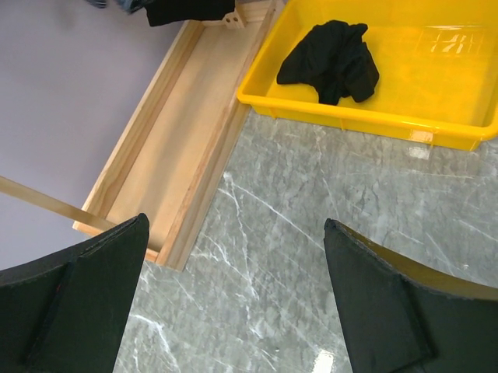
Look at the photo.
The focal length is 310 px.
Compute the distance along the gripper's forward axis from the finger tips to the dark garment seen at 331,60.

Something like 36.8 cm.

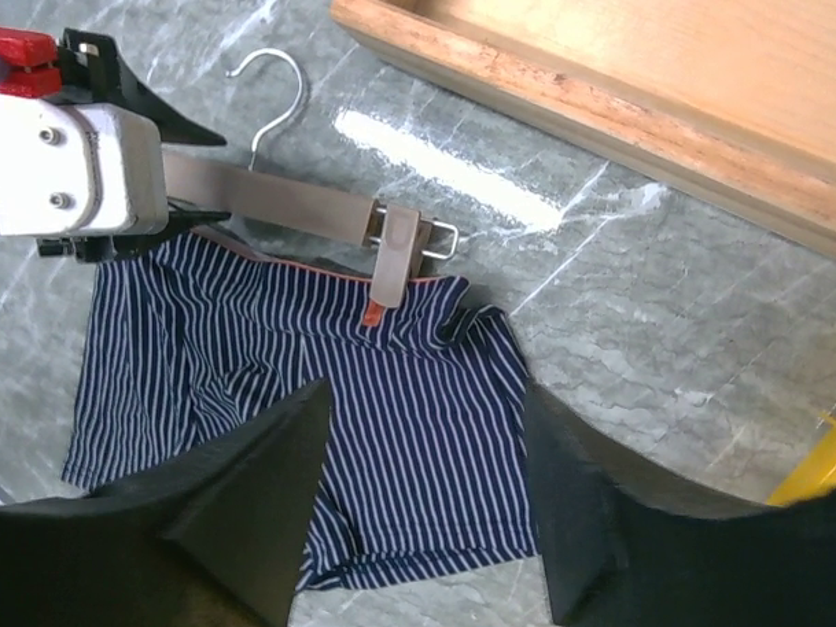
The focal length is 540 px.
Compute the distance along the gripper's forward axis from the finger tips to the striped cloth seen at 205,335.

Something like 14.5 cm.

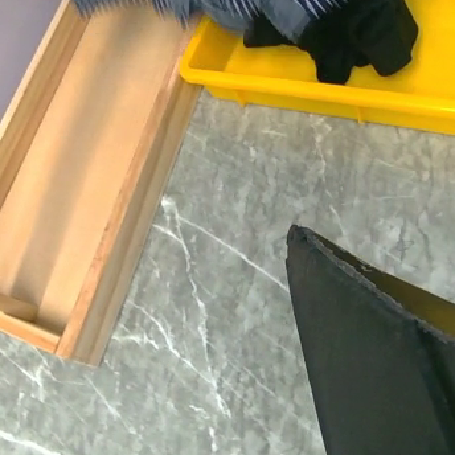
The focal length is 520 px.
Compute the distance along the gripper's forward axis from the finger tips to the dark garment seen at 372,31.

Something like 30.6 cm.

